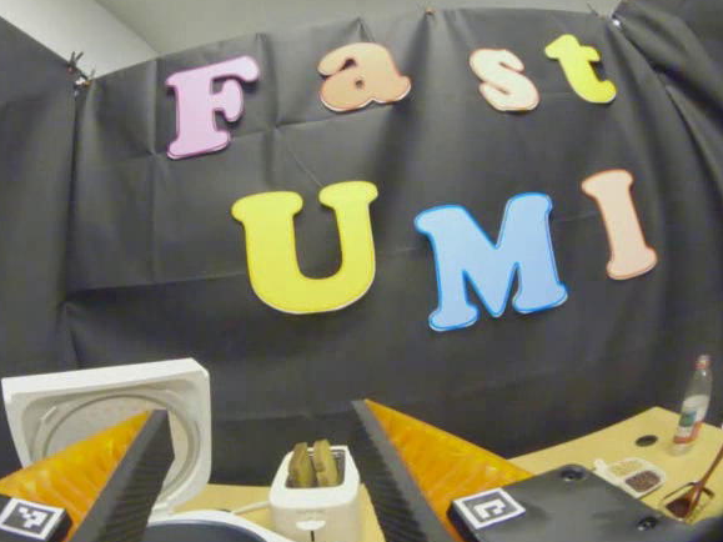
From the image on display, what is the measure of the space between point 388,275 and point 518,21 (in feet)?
3.597

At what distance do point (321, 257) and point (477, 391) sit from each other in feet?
1.682

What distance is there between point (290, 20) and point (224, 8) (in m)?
0.501

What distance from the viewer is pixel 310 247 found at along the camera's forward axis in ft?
3.080

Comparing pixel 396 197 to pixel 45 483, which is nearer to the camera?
pixel 45 483

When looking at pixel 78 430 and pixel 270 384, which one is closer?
pixel 78 430

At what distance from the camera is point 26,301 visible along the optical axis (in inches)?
30.36

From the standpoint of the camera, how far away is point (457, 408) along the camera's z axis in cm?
85.5

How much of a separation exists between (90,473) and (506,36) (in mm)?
1453

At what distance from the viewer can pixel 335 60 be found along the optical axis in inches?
40.79

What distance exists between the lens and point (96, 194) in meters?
0.980

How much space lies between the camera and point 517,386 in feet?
2.787

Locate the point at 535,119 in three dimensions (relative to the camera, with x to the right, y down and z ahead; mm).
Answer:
(521, -452, 987)

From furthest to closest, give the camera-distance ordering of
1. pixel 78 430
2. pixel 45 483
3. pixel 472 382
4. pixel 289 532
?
1. pixel 472 382
2. pixel 289 532
3. pixel 78 430
4. pixel 45 483

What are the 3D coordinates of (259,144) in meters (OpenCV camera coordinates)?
(-0.264, -0.387, 0.996)

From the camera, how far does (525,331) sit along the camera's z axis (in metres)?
0.878

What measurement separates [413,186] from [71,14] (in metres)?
2.410

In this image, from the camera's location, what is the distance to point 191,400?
455mm

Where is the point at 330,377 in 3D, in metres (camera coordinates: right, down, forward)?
(-0.061, 0.277, 0.887)

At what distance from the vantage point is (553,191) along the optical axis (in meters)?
0.942

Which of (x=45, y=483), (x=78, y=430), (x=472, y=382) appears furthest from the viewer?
(x=472, y=382)

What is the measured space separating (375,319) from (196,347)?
435 mm

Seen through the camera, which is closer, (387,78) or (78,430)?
(78,430)
